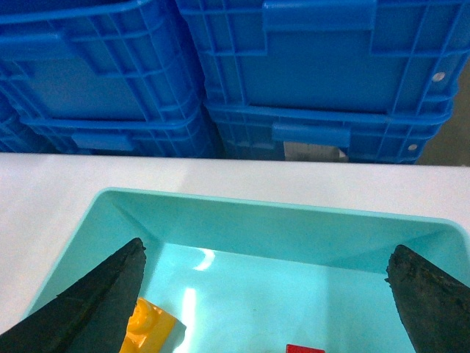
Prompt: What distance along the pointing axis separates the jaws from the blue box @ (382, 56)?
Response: Approx. 0.251 m.

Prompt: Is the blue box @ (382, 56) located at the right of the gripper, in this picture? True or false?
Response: True

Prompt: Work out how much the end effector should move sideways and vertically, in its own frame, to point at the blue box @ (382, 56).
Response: 0.134 m right, 0.032 m up.

